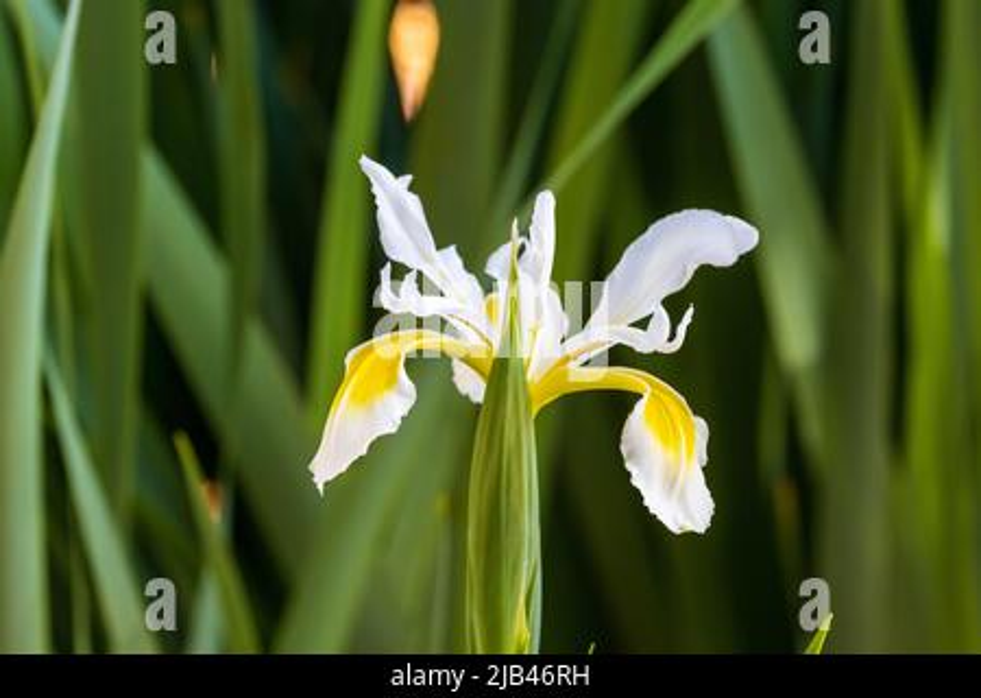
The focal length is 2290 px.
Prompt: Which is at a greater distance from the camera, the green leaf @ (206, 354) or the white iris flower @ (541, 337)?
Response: green leaf

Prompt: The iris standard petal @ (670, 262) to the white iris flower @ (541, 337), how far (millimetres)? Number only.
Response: 35

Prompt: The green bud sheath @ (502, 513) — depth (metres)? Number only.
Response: 0.475

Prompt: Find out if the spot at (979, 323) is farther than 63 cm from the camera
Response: yes

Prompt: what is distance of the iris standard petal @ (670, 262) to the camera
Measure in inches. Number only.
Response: 19.7

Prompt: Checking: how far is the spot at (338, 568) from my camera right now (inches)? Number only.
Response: 28.8

